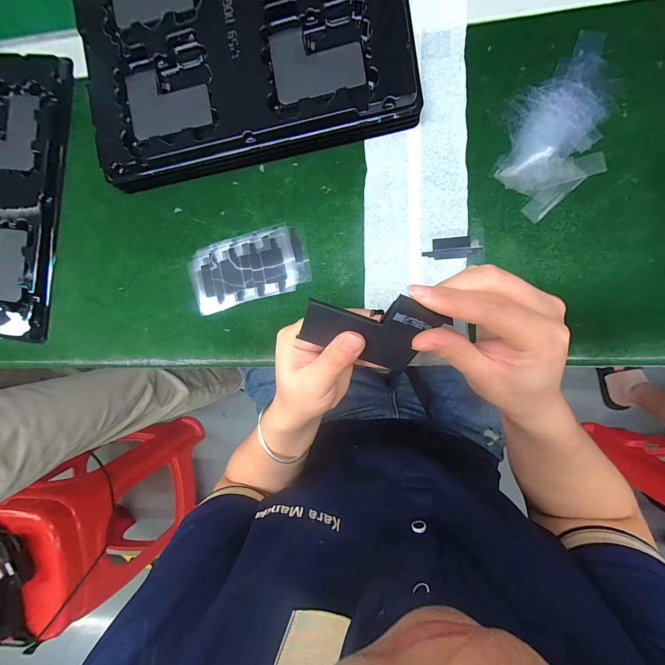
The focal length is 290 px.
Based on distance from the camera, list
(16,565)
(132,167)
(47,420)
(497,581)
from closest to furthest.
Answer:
(497,581) → (132,167) → (47,420) → (16,565)

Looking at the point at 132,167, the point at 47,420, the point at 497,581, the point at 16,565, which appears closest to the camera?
the point at 497,581

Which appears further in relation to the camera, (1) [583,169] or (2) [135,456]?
(2) [135,456]

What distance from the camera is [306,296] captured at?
27.6 centimetres

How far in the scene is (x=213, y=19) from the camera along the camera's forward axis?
246mm

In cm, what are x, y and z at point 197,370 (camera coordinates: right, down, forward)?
(-34.1, 9.7, 73.1)

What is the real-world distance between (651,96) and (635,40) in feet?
0.166

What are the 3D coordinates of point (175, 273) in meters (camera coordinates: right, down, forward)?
(-0.159, -0.060, 0.293)

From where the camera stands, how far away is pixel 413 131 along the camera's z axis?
0.857ft

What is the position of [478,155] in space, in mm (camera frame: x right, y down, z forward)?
(128, -156, 255)

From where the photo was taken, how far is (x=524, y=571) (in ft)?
0.663

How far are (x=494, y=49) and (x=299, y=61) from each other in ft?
0.557

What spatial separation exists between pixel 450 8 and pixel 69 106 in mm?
384

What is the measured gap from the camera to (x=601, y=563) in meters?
0.211

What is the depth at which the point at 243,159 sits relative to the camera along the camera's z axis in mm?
261

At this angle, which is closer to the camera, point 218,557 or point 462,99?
point 218,557

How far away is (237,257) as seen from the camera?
0.920ft

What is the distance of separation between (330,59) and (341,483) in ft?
1.241

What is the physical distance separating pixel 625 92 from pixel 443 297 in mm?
270

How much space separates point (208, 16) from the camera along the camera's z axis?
247 millimetres

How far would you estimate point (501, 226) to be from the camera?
25.4 centimetres

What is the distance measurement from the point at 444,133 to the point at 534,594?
0.358m
